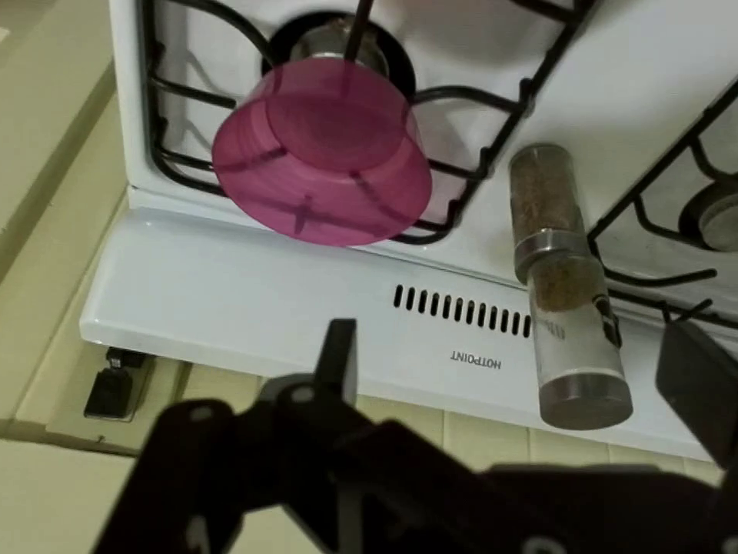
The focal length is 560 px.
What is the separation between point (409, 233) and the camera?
1.462ft

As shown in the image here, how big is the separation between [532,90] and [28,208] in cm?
41.1

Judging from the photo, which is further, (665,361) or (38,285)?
(38,285)

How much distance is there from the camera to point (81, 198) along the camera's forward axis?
1.668 feet

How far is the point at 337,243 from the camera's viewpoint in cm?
35.1

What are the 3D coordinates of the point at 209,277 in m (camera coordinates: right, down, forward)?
(-0.119, 0.000, 0.431)

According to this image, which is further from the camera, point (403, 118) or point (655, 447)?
point (655, 447)

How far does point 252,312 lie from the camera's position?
43.0cm

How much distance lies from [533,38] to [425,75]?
6.5cm

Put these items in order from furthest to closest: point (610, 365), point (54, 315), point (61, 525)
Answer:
point (54, 315) > point (61, 525) > point (610, 365)

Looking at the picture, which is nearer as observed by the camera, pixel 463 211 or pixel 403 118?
pixel 403 118

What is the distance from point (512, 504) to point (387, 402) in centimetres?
41.6

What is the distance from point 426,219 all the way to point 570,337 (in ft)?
0.58

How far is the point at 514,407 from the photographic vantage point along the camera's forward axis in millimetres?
465

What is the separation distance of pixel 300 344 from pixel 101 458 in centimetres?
15.5

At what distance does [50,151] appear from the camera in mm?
514

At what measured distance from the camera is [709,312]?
50.6 cm

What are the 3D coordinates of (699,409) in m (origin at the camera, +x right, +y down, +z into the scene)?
(0.081, 0.032, 0.133)

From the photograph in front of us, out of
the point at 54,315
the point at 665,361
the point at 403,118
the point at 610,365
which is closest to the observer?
the point at 665,361

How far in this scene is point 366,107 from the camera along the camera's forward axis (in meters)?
0.29

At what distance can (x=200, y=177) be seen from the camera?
16.61 inches

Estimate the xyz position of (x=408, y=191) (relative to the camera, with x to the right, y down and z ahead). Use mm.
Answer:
(23, -49, 327)

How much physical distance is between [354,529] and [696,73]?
1.086 feet
